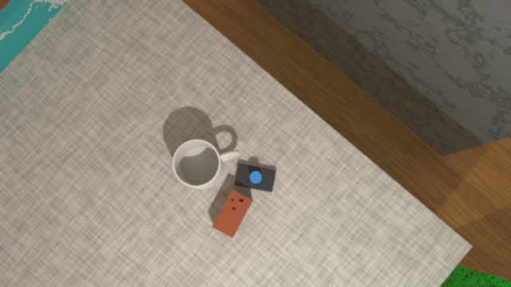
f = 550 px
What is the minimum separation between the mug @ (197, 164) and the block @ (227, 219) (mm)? 32 millimetres
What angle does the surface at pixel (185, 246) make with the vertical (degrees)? 90°
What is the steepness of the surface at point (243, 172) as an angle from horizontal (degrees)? 0°
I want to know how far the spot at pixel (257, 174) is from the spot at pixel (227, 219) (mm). 97 millimetres
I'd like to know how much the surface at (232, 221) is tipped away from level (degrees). 0°
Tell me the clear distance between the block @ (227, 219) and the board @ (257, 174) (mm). 9 millimetres
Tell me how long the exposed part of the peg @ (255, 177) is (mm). 33 millimetres
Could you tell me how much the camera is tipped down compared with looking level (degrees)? 83°
